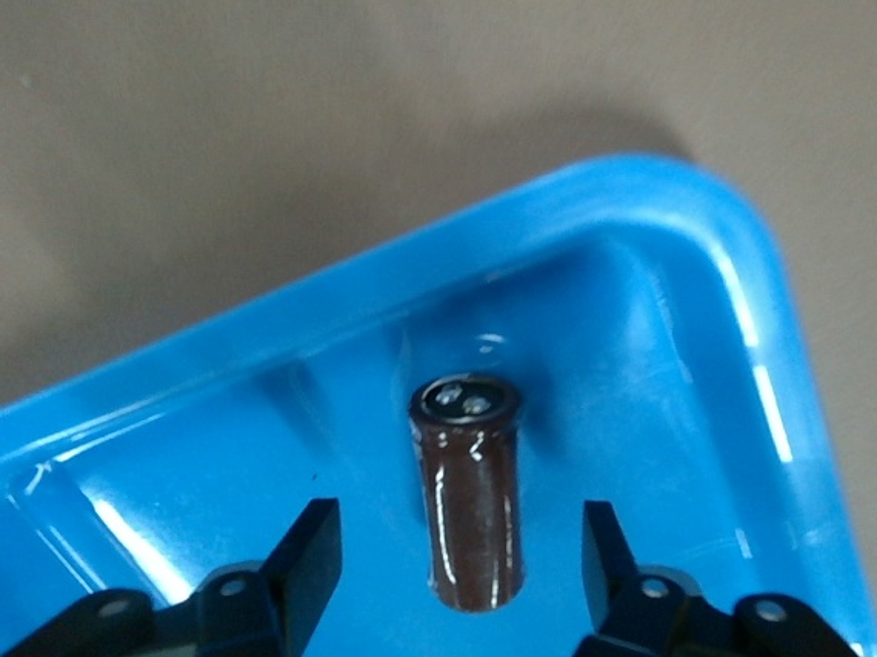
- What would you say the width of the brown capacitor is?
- 25 millimeters
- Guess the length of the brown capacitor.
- 68 millimeters
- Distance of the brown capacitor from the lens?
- 154 millimeters
